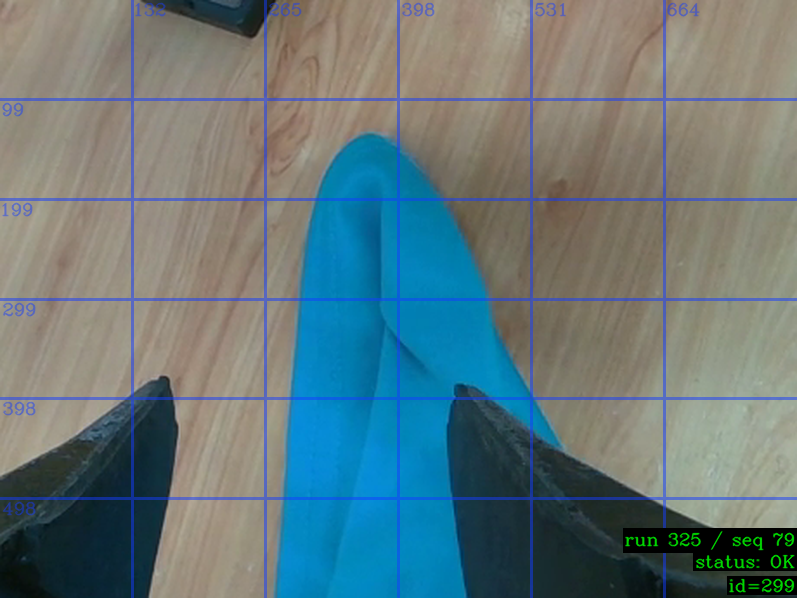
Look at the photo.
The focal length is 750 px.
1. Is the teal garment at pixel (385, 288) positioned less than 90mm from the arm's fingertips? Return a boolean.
True
